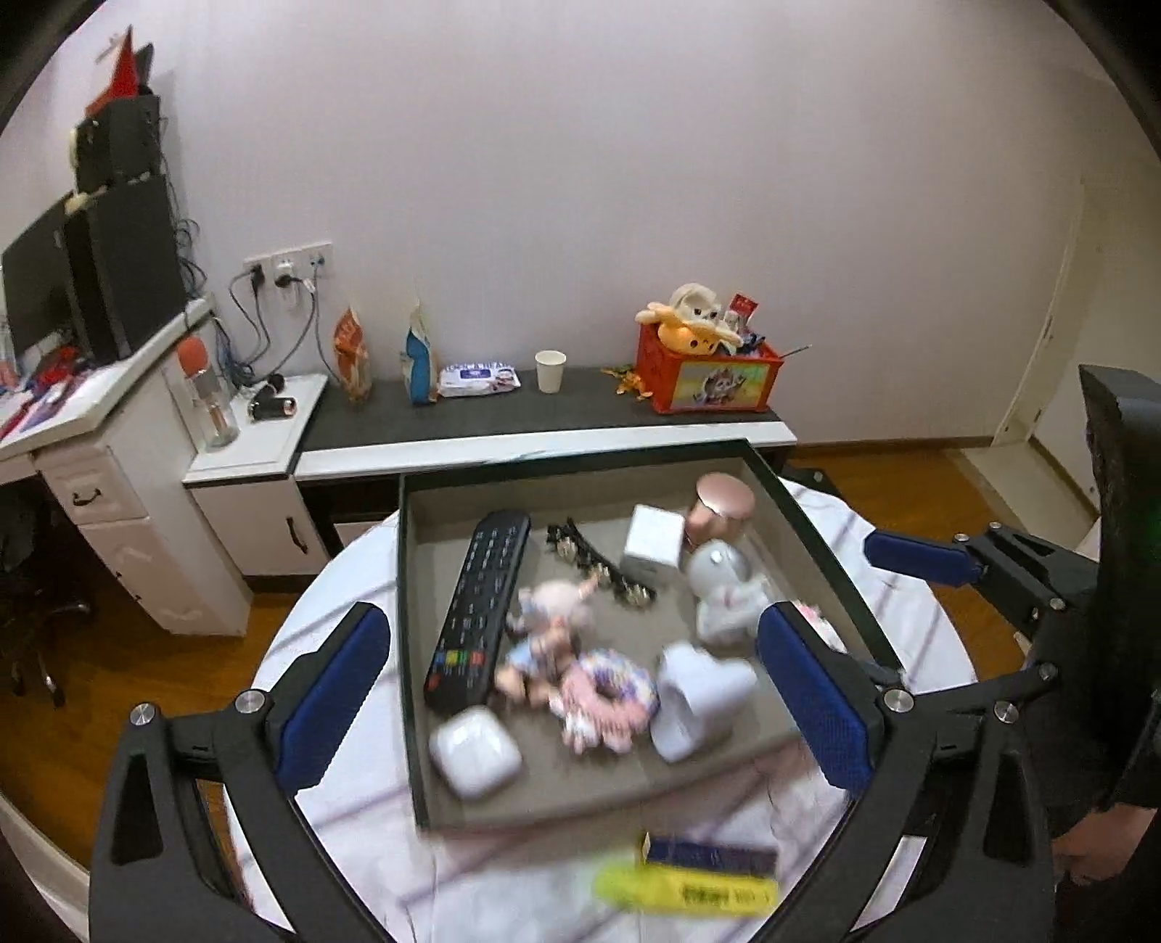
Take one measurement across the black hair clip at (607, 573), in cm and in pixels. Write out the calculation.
True size ≈ 9.2 cm
Opposite edges: (550, 524), (645, 606)
Size in the image = √((645 - 550)² + (606 - 524)²) = 125 px
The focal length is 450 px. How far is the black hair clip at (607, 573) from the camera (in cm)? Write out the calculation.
Distance from the camera = focal length · true size / size in the image = 450 · 9.2 / 125 = 33.1 cm
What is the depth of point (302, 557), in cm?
95.1
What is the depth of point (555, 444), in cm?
93.1
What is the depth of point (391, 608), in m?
0.280
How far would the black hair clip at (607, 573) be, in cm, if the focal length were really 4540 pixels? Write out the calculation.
Distance from the camera = focal length · true size / size in the image = 4540 · 9.2 / 125 = 334.1 cm
